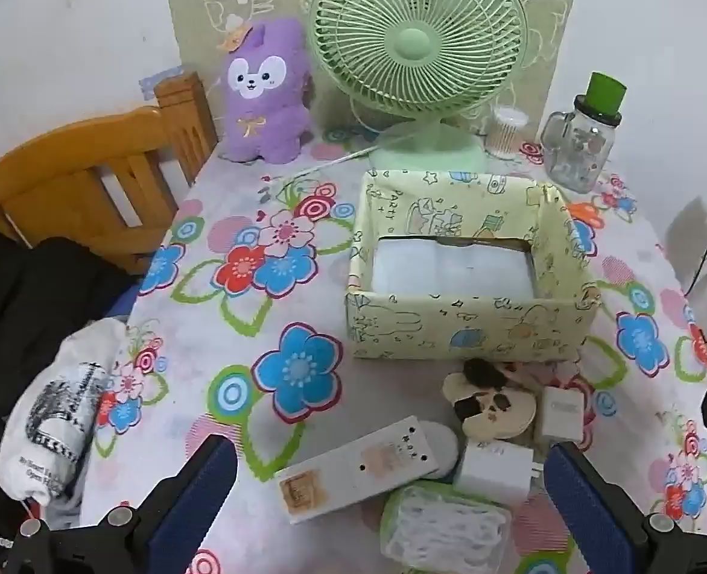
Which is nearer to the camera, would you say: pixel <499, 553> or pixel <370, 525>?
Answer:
pixel <499, 553>
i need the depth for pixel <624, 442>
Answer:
25.7 cm
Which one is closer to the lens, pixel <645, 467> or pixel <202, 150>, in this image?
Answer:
pixel <645, 467>
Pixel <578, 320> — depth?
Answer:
24.7 cm
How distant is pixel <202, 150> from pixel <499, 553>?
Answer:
68.0 cm
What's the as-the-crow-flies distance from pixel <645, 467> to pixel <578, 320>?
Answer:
17.6 cm
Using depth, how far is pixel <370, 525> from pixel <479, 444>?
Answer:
10.6 cm
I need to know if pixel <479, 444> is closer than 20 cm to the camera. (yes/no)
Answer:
no
